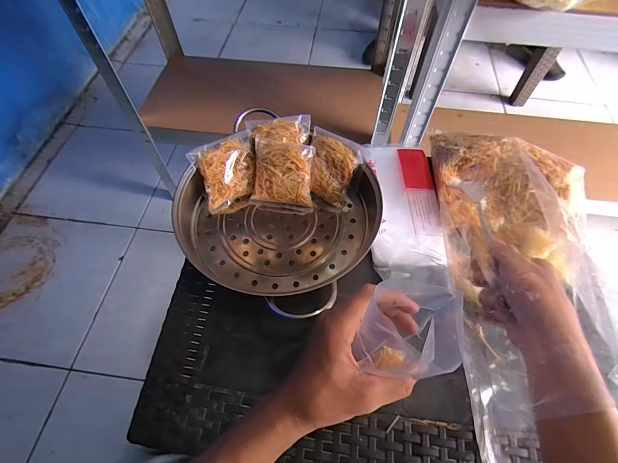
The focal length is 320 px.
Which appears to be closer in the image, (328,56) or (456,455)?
(456,455)

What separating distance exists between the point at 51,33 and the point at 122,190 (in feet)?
2.006

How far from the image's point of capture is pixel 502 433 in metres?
0.336

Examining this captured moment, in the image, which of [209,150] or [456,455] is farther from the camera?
[209,150]

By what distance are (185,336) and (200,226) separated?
0.512 feet

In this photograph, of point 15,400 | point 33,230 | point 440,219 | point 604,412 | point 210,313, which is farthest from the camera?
point 33,230

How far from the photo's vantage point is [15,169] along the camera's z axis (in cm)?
103.0

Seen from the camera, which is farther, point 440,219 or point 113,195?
point 113,195

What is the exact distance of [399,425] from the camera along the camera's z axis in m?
0.340

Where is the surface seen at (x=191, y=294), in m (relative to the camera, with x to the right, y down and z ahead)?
(-0.149, 0.080, 0.411)

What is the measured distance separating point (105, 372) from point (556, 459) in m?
0.913

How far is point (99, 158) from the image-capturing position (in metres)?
1.159

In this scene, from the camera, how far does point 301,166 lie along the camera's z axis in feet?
1.473

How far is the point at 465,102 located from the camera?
4.462 feet

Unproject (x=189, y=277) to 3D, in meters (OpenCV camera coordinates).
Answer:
(-0.157, 0.060, 0.426)

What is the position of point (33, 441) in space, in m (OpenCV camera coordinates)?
(-0.592, 0.452, 0.695)

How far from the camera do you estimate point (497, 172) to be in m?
0.447

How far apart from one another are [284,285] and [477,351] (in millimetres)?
241

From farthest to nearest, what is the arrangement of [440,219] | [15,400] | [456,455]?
[15,400] → [440,219] → [456,455]

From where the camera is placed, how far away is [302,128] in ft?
1.572

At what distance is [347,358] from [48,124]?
1.356 meters

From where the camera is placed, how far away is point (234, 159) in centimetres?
45.5

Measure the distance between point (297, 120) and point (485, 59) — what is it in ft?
4.714
